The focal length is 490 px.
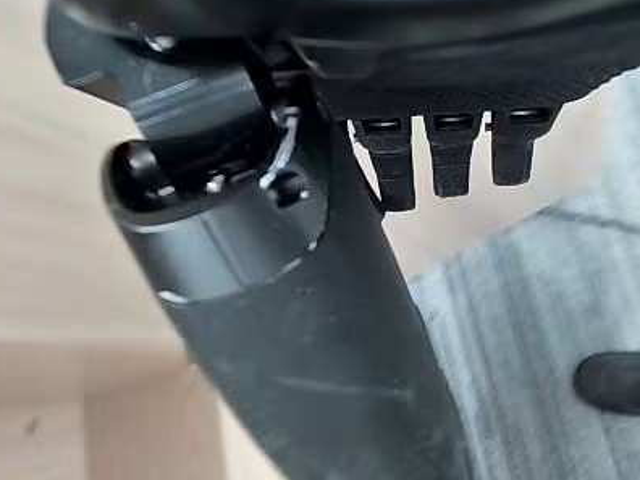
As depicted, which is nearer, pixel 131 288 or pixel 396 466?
pixel 396 466

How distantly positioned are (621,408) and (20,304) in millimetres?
549

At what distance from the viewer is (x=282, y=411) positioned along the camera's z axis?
7.6 centimetres

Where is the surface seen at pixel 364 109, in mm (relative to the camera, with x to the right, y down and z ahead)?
(7, -19, 71)

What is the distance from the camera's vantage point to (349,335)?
0.07 metres

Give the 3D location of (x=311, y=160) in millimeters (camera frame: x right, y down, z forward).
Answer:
(-1, -10, 64)

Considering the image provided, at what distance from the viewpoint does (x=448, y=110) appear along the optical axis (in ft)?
0.23

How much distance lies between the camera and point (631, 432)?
490mm

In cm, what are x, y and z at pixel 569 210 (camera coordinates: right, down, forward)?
(30.4, -3.6, 55.8)

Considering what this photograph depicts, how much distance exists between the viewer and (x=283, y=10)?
1.94 inches

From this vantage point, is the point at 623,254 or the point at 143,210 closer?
the point at 143,210

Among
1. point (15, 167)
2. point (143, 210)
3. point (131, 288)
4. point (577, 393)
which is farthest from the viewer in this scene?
point (577, 393)

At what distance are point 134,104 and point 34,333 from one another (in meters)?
0.35

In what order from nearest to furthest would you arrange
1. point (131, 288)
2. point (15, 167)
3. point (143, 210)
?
point (143, 210) → point (15, 167) → point (131, 288)

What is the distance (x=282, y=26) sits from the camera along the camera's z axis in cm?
5.1

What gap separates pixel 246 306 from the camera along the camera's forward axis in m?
0.07

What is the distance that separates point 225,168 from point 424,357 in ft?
0.15

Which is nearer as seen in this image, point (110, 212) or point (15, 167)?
point (110, 212)

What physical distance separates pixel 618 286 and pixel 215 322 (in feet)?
1.90

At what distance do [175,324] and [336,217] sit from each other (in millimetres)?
27

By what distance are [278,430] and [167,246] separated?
0.113 feet

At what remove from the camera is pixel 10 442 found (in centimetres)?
62.6

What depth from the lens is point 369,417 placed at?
3.04 inches
